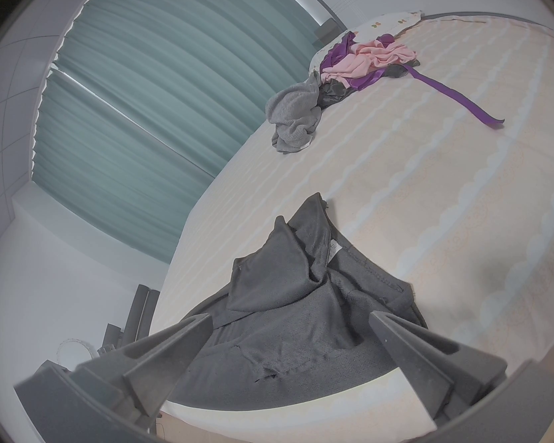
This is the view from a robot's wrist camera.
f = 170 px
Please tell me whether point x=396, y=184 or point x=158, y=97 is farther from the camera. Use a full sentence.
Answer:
Between point x=158, y=97 and point x=396, y=184, the one that lies farther from the camera is point x=158, y=97.
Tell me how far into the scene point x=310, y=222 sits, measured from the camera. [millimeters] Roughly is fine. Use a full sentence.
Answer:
Along the camera's viewing axis, point x=310, y=222 is 213 mm out.
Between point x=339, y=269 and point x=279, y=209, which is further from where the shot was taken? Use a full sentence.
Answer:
Of the two, point x=279, y=209 and point x=339, y=269, the farther is point x=279, y=209.
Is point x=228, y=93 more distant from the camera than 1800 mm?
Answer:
No
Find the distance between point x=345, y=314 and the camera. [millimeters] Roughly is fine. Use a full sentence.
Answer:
The z-distance from the camera to point x=345, y=314 is 127 mm.
